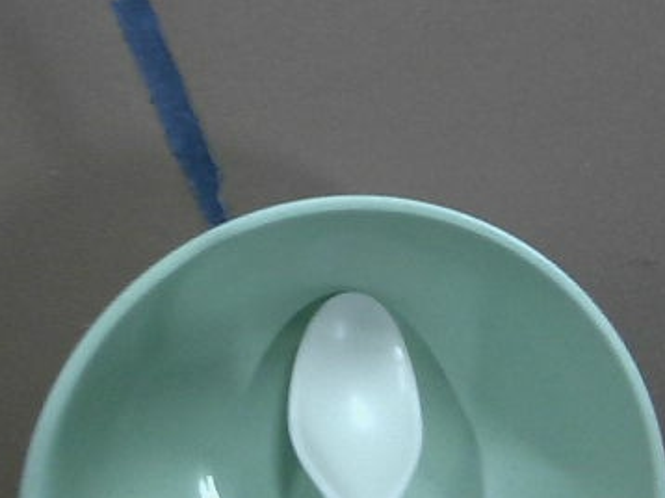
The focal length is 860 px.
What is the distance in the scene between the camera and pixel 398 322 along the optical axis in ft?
0.725

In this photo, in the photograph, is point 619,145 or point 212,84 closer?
point 212,84

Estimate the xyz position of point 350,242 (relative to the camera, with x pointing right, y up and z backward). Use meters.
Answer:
(0.004, 0.002, -0.201)

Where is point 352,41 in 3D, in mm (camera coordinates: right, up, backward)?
(5, 54, -225)

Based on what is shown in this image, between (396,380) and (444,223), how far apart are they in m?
0.046

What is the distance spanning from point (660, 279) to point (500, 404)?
0.200 feet

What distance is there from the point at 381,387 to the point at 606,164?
88 mm

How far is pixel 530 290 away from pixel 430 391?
4.1cm

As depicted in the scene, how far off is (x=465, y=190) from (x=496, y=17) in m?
0.047

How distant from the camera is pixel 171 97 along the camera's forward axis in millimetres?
217

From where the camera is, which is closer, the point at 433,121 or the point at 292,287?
the point at 292,287

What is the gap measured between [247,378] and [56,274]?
0.055 meters

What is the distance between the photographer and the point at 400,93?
228mm

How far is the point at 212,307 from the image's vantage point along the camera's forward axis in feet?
0.655

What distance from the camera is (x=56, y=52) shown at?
21.1 centimetres

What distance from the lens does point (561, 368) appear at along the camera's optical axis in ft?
0.696

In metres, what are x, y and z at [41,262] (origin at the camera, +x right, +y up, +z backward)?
(-0.073, -0.003, -0.213)

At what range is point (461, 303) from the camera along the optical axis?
0.214 m

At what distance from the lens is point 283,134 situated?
22.3 centimetres

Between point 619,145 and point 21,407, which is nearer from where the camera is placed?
point 21,407

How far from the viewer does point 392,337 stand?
219 millimetres
